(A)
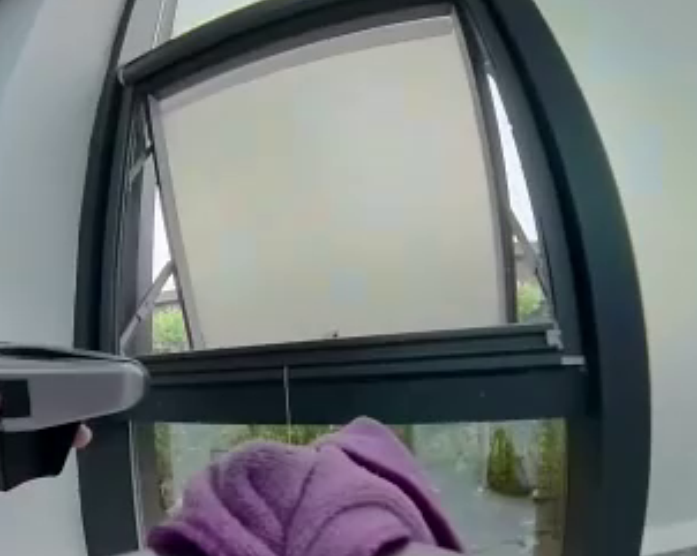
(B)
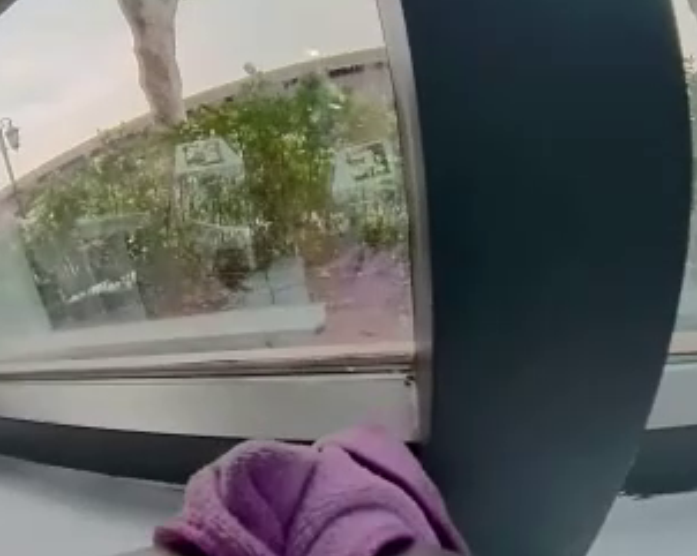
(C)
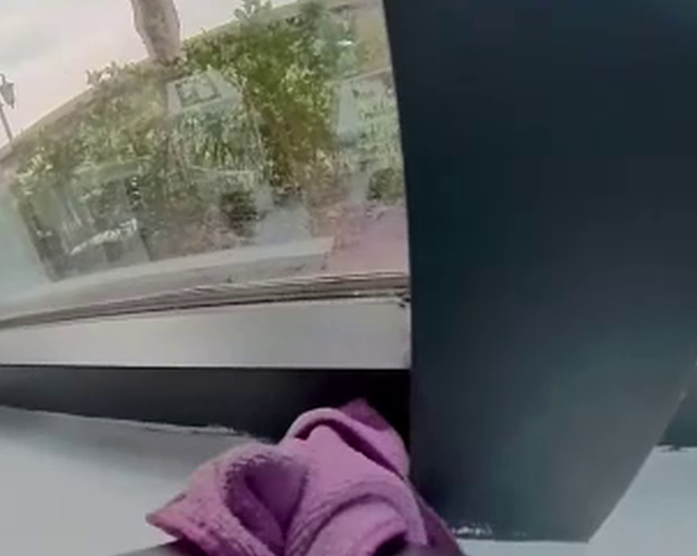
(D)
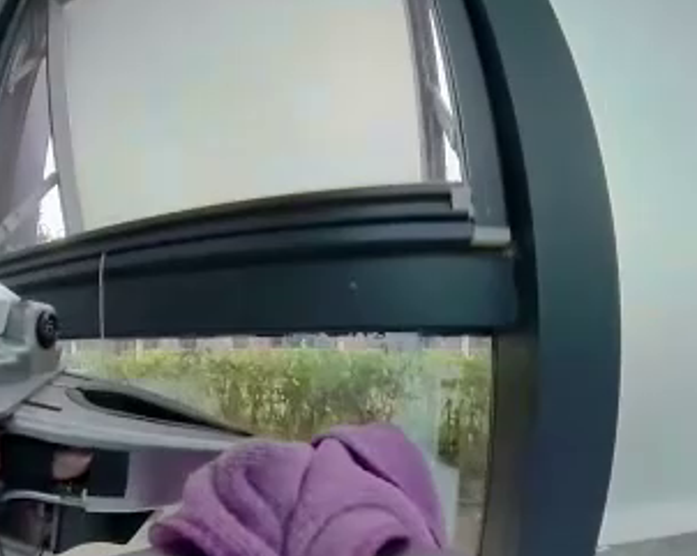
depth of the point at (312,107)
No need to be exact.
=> Roughly 56 cm.
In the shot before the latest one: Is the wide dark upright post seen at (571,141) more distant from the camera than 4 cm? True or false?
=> True.
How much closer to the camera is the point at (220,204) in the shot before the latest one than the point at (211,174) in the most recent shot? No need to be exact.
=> 35 cm.
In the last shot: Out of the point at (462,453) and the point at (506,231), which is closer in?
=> The point at (506,231).
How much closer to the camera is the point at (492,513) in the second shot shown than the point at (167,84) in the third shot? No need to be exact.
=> 9 cm.
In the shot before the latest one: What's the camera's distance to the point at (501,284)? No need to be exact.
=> Roughly 7 cm.
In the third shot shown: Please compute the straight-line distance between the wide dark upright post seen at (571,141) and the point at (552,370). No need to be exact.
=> Roughly 5 cm.
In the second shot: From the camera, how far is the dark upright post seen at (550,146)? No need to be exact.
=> Roughly 9 cm.
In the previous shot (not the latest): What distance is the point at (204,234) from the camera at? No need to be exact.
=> Roughly 24 cm.
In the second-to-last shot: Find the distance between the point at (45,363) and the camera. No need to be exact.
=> Roughly 18 cm.
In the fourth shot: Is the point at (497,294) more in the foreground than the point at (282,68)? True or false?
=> True.
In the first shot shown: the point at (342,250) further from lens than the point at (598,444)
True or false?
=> True.
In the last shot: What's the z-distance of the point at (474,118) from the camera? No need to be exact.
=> Roughly 31 cm.
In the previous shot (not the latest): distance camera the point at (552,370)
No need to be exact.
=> Roughly 8 cm.
